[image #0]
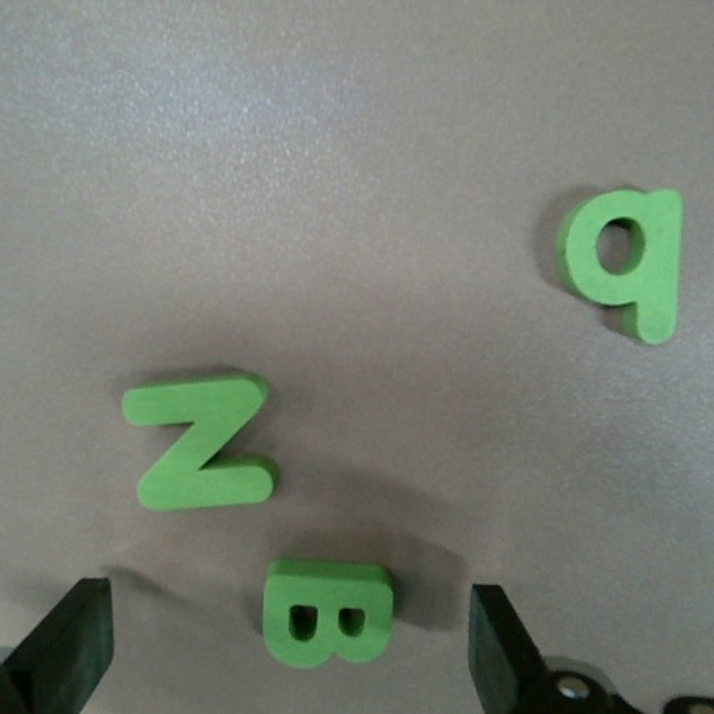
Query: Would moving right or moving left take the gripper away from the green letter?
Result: Left.
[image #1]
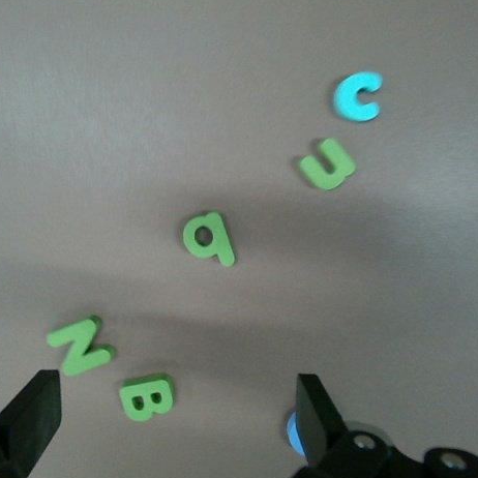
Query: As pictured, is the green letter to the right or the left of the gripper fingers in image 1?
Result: Left.
